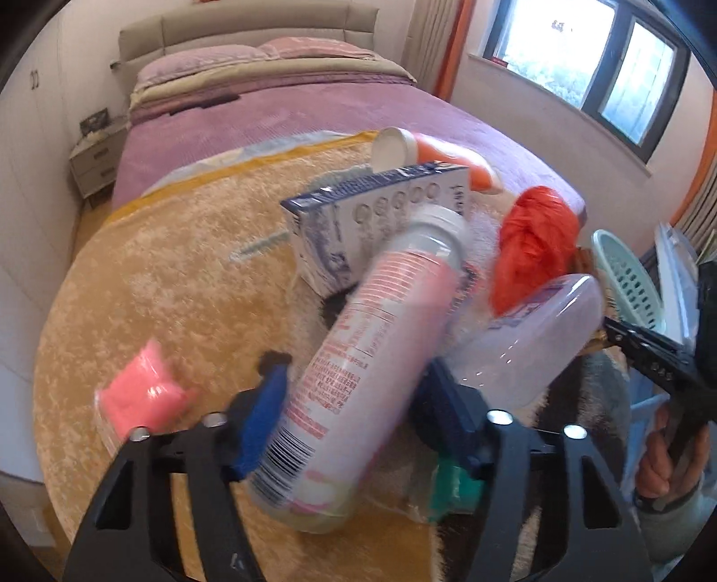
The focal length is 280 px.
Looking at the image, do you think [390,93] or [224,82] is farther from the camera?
[390,93]

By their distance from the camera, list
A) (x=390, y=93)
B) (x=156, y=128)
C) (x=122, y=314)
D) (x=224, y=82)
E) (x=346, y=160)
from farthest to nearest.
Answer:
(x=390, y=93)
(x=224, y=82)
(x=156, y=128)
(x=346, y=160)
(x=122, y=314)

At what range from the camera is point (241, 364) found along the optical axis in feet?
0.456

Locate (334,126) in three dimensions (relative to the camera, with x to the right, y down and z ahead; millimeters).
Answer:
(-79, -546, 763)

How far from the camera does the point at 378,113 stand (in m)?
0.907

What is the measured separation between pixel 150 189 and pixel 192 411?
0.223 metres

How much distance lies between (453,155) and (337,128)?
2.287ft

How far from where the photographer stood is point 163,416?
0.339 ft

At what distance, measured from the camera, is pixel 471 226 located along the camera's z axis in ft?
0.768

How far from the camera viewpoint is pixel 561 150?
1319 millimetres

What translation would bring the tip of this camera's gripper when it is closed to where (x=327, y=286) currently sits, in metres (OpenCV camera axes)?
(-0.017, -0.040, 0.019)

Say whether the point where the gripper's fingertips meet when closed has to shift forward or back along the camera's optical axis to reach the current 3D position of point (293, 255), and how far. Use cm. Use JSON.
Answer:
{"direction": "forward", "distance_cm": 5.1}

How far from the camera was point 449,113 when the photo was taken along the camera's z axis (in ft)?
3.698

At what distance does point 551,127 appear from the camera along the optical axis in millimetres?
1290

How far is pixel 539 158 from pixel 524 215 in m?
1.983

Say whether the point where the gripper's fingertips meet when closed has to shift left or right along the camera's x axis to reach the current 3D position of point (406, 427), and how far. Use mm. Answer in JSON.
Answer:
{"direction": "right", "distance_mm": 26}

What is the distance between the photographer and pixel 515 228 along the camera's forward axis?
0.195 metres

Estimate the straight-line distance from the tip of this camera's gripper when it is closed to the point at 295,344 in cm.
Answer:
4.3

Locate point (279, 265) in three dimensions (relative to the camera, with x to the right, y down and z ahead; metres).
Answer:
(-0.052, -0.020, 0.176)

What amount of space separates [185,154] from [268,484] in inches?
32.51

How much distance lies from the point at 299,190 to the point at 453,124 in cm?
114.9

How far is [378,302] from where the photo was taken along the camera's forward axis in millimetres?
107

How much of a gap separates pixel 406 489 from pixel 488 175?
0.857ft

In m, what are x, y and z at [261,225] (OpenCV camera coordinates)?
(-0.072, -0.052, 0.190)

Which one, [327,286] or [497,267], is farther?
[497,267]

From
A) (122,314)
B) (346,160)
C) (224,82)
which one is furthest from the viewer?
(224,82)
